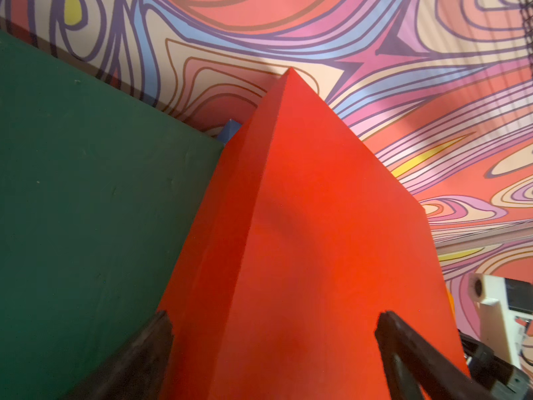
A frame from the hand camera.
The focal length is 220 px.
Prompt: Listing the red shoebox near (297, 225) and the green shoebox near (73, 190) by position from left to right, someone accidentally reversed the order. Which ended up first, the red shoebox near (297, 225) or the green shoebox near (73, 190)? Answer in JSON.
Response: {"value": "the red shoebox"}

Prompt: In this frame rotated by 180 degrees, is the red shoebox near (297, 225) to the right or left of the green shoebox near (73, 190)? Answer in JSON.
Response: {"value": "left"}

